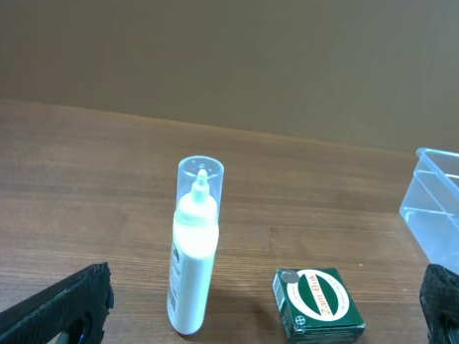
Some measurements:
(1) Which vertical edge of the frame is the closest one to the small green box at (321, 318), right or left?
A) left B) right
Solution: B) right
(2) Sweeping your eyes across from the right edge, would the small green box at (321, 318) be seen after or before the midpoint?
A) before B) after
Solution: A) before
